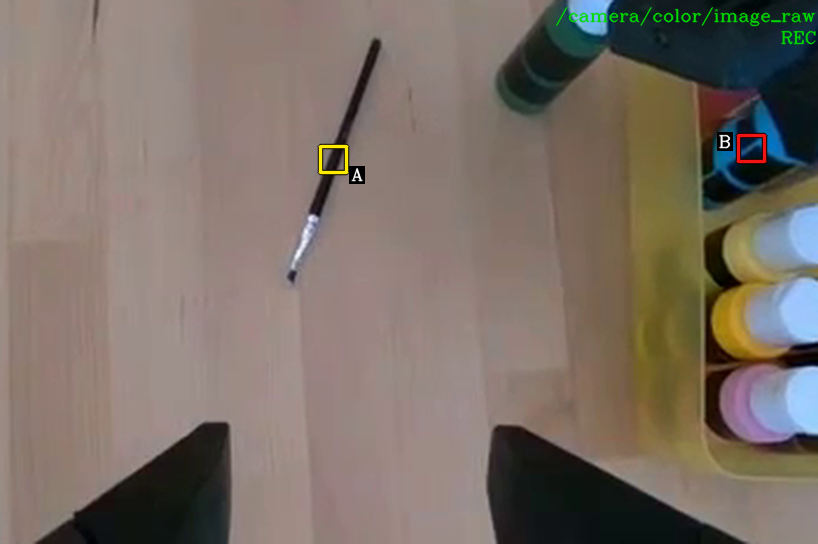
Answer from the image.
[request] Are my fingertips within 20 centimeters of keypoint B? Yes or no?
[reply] no
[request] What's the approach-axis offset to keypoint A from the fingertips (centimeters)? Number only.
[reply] 30.3
